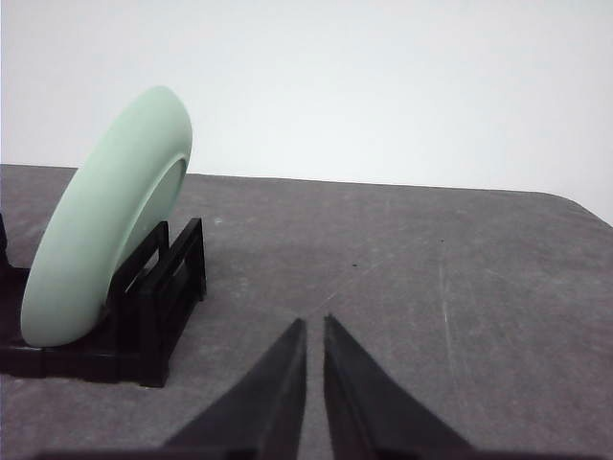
The estimated depth of the surface at <543, 387> from the camera is 12.6 in.
Of the surface at <481, 113> and the surface at <423, 382>, the one nearer the lens is the surface at <423, 382>.
The depth of the surface at <43, 370> is 11.8 in.
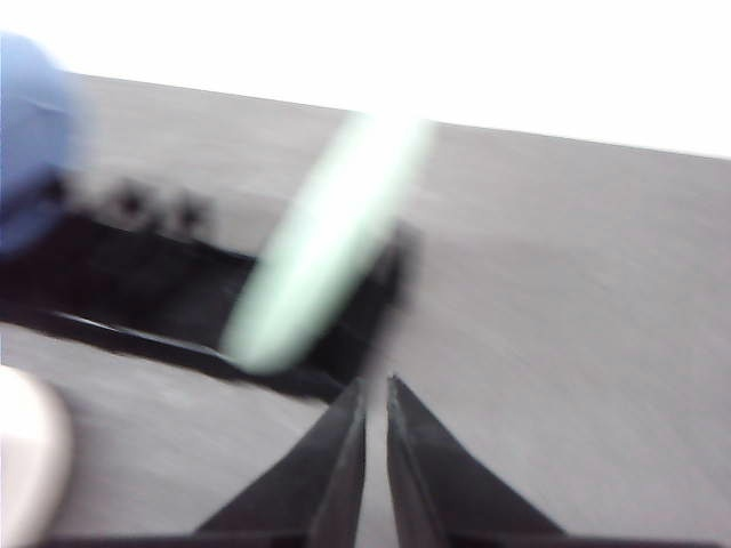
The estimated depth of the surface at <251, 151> from the camera is 23.9 in.
Of the surface at <129, 55> and the surface at <536, 104>, the one nearer the lens is the surface at <536, 104>.
The depth of the surface at <640, 67> is 23.3 in.
